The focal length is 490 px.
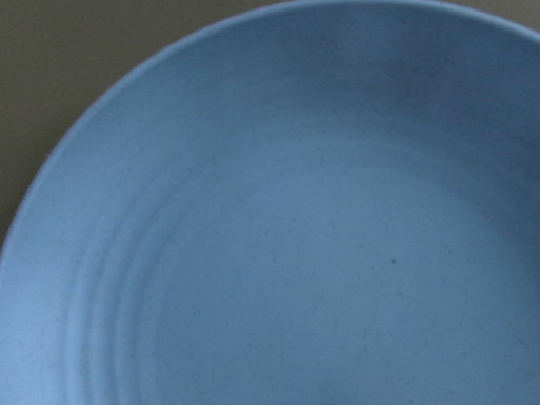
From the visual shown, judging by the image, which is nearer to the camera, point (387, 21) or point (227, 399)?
point (387, 21)

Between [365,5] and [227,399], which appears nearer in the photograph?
[365,5]

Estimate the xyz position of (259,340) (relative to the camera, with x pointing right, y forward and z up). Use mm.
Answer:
(-3, 165, -47)

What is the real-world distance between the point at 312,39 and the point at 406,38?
27 millimetres

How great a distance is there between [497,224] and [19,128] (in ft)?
0.571

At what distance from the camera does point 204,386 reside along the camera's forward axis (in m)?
0.167

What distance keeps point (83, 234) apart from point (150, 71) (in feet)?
0.186

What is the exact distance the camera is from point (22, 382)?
15.6 centimetres

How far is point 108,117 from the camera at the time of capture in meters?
0.150

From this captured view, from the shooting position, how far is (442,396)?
0.155 meters

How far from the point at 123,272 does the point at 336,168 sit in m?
0.079

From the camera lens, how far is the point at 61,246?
0.158 metres

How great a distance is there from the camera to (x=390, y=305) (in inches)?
6.22

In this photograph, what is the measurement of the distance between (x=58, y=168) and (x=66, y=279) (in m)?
0.036

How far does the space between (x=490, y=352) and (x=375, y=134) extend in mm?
79

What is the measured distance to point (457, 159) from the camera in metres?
0.151

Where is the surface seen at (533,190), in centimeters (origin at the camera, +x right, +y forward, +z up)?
(8.1, 14.5, 0.4)

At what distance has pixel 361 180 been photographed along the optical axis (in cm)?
15.9

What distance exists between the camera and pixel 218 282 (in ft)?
0.547

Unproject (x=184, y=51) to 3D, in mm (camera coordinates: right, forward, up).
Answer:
(-25, 142, 44)
